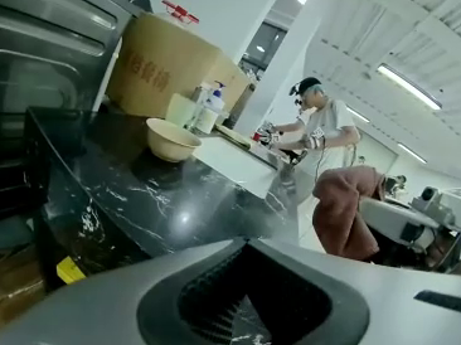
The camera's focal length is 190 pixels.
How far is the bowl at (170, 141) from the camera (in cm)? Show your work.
True span ~ 8.8 cm
Opposite edges: (148, 132), (192, 152)
Span in pixels = sqrt((192 - 148)**2 + (152 - 132)**2) = 48 px
Depth = focal length * true span / span in pixels = 190 * 8.8 / 48 = 34.8 cm
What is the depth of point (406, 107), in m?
3.435
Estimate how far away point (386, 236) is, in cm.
16.6
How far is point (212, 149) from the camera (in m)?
0.613
